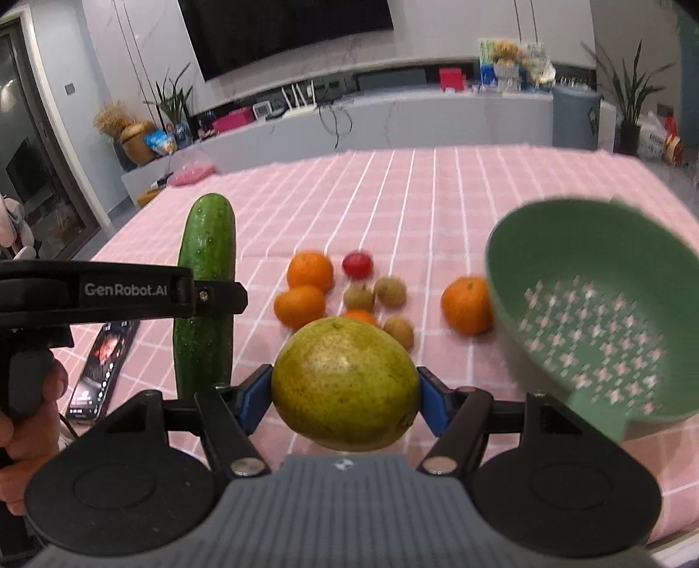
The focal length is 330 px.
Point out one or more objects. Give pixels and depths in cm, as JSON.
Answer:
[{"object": "large yellow-green fruit", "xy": [345, 382], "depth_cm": 10.6}, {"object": "green colander", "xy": [590, 315], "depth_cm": 22.2}, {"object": "phone", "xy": [103, 367], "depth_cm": 29.7}, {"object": "small red fruit", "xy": [357, 263], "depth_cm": 31.5}]

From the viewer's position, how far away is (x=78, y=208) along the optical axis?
2.008 metres

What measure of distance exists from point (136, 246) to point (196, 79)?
6.293 ft

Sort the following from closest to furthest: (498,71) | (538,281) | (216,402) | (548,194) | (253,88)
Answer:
1. (216,402)
2. (538,281)
3. (548,194)
4. (498,71)
5. (253,88)

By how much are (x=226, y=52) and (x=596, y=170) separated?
80.31 inches

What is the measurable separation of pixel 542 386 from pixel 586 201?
0.177 meters

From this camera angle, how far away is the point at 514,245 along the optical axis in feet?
0.743

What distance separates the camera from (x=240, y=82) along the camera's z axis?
1729 millimetres

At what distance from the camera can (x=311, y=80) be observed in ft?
5.386

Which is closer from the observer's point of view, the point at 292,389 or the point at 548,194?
the point at 292,389

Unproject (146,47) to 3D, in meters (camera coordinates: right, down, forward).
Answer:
(-1.455, -1.780, 1.503)

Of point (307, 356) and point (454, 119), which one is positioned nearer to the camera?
point (307, 356)

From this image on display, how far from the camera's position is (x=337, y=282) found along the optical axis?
1.084 ft

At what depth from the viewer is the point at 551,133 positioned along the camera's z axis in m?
1.308

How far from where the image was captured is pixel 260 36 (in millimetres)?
1408

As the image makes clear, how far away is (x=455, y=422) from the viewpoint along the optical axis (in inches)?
3.02

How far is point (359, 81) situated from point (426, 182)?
5.244 feet

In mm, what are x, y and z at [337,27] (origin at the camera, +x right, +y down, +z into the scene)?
(-53, -1430, 1328)
